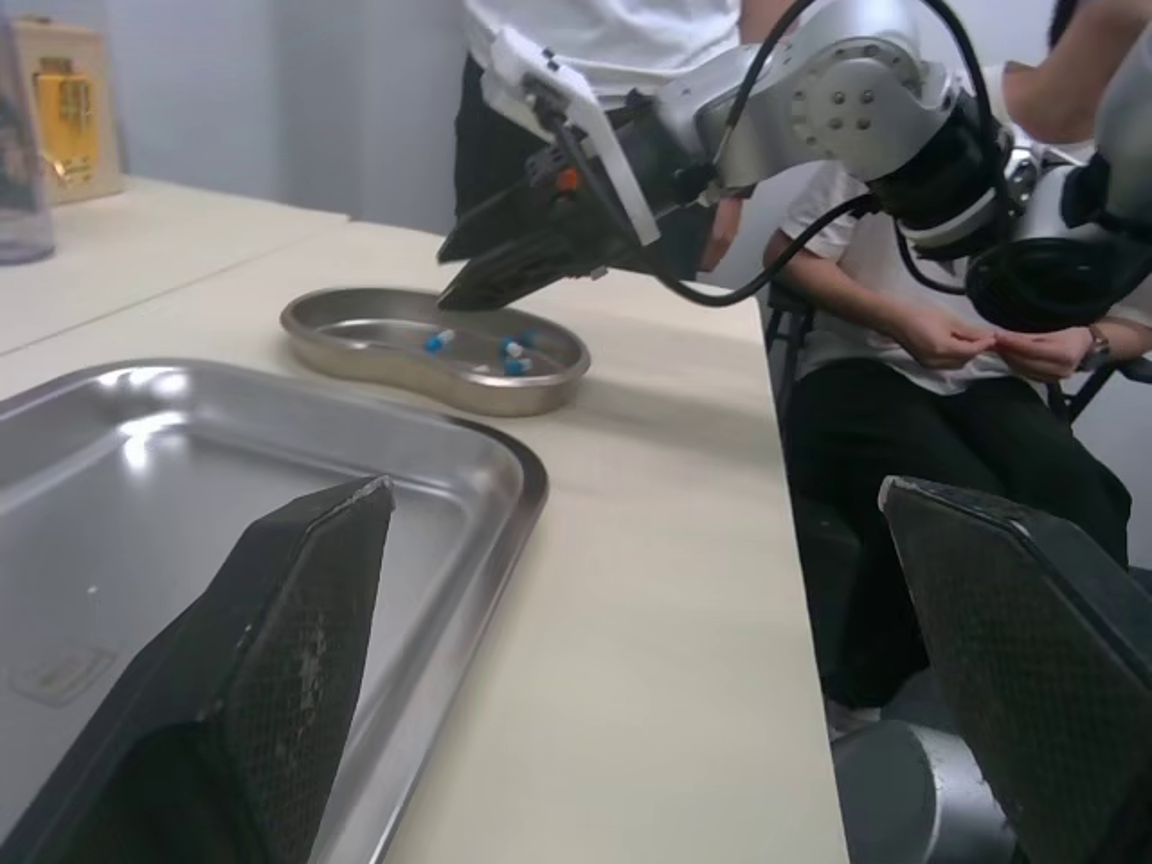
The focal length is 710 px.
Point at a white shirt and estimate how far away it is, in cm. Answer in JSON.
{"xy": [625, 44], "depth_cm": 89.2}
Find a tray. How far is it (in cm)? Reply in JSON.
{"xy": [350, 350], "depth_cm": 36.4}
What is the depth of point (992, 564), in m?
0.077
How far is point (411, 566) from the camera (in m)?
0.254
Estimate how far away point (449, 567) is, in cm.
25.5
